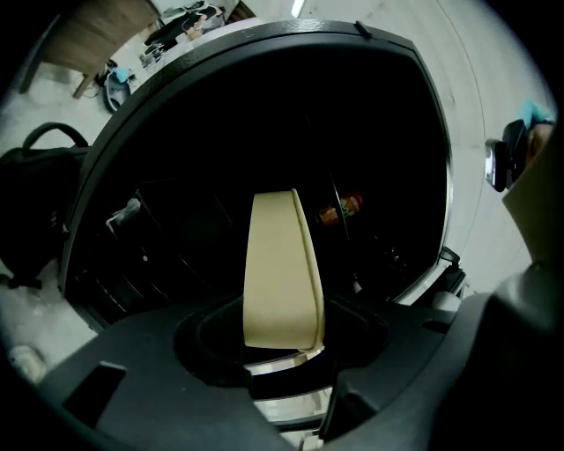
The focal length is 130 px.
Q: Say the depth of the spot at pixel (300, 332). Measure in cm.
A: 6.7
Q: how far between the spot at pixel (300, 332) and the spot at pixel (287, 232)
Measure in cm.
A: 7.1
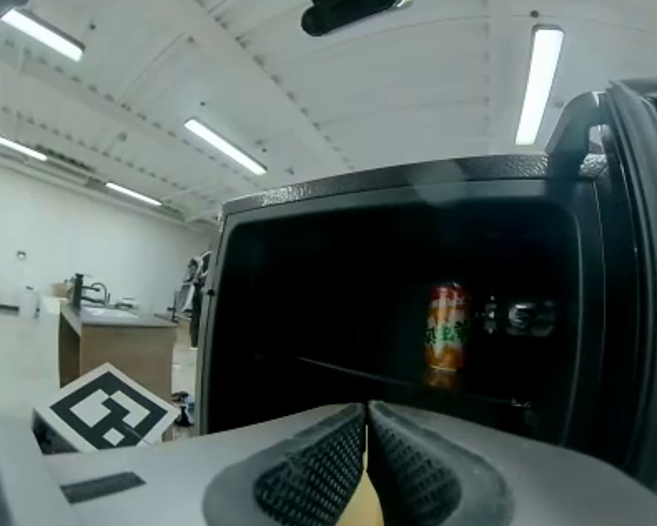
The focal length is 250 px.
Q: Say the depth of the spot at pixel (401, 97). Measure in cm.
A: 227.5
Q: how far between the spot at pixel (493, 105) and the spot at pixel (346, 421)
Measure in cm.
A: 303.4
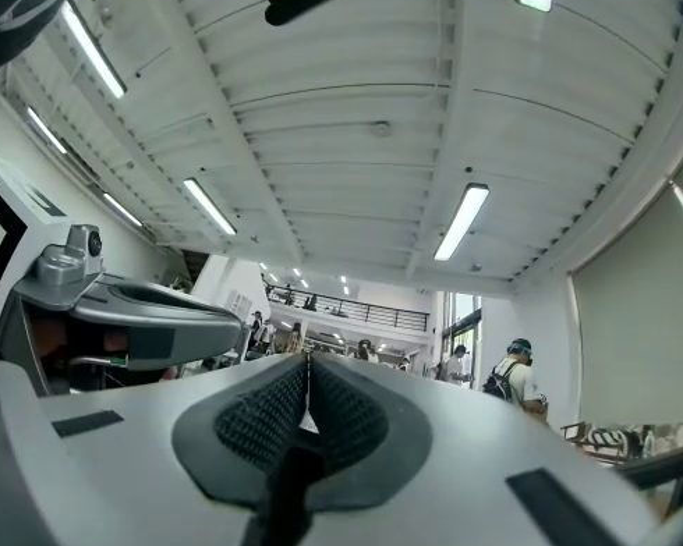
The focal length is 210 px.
Q: Say the depth of the spot at pixel (467, 321). Measure in cm.
A: 385.9
Q: how far between the spot at pixel (403, 302) and the spot at pixel (467, 321)
Measure in cm.
A: 127.8
